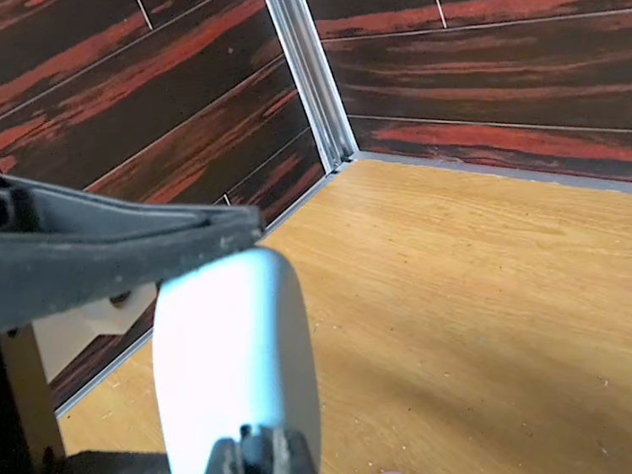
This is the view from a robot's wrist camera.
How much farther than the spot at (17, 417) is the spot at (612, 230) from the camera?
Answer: The gap is 38.3 centimeters.
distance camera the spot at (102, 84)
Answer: Roughly 60.8 centimeters.
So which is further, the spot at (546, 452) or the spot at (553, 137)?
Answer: The spot at (553, 137) is further away.
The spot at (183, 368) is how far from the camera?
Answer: Somewhere near 10.5 centimeters.
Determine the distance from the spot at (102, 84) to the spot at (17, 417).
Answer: Best guess: 53.8 centimeters.
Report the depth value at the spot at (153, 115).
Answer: I'd estimate 66.0 centimeters.
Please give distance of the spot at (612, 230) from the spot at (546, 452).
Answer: Looks like 21.3 centimeters.
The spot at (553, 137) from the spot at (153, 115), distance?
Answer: I get 44.0 centimeters.
